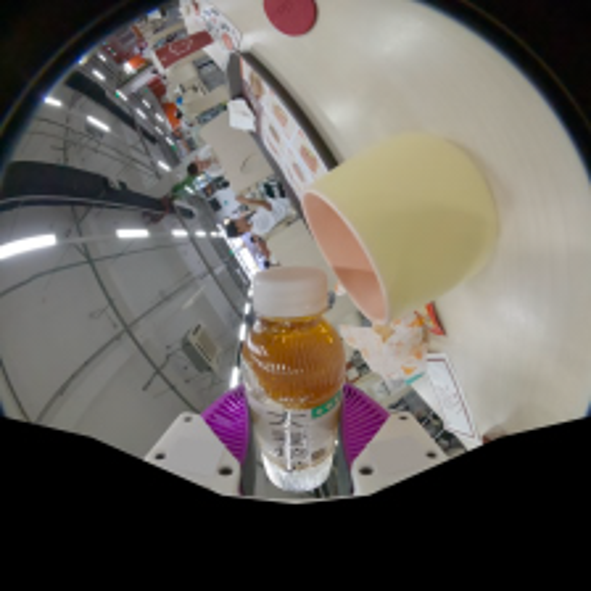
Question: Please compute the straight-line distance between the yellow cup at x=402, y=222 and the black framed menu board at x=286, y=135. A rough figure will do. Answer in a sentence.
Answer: The estimated distance from the black framed menu board at x=286, y=135 to the yellow cup at x=402, y=222 is 12 inches.

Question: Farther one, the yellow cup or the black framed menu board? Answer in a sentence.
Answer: When the yellow cup and the black framed menu board are compared by camera distance, the farther is the black framed menu board.

